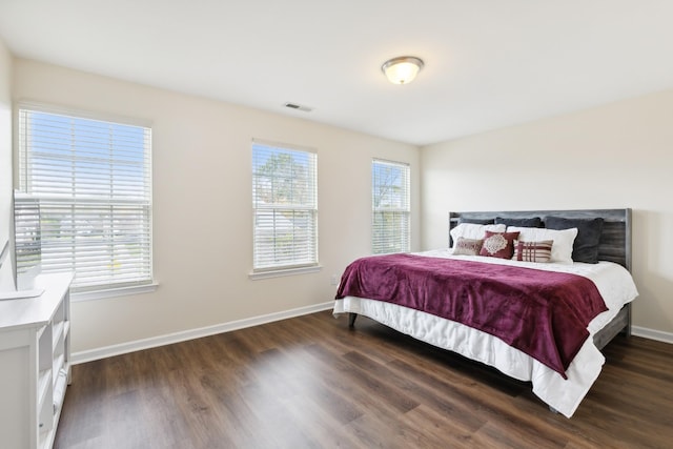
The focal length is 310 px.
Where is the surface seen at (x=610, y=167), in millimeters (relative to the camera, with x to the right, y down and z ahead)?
(2939, -609, 3332)

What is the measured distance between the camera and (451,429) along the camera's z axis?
68.8 inches

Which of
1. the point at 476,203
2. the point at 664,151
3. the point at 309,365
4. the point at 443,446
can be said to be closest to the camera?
the point at 443,446

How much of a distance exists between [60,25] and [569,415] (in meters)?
3.94

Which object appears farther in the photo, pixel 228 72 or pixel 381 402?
pixel 228 72

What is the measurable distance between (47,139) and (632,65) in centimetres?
474

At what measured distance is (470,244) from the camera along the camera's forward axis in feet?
12.3

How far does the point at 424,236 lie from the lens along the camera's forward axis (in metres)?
5.22

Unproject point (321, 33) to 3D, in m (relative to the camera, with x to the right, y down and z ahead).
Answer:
(-0.10, -1.29, 2.09)

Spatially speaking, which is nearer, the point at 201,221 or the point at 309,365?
the point at 309,365

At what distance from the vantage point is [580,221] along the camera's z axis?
10.9 ft

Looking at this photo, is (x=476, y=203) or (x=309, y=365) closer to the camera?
(x=309, y=365)

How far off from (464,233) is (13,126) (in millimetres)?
4565

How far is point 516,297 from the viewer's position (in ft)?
7.00

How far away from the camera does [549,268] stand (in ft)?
9.18

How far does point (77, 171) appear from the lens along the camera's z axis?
2576mm

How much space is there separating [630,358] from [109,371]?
14.0 feet

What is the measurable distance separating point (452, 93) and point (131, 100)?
3.00 metres

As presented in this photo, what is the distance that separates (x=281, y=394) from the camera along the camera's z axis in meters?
2.12

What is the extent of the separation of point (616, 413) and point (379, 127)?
3567 mm

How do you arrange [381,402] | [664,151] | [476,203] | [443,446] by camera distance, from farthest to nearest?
1. [476,203]
2. [664,151]
3. [381,402]
4. [443,446]

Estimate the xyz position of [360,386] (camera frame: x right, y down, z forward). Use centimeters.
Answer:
(17, 115, 221)

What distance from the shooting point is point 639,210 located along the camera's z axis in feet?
10.4
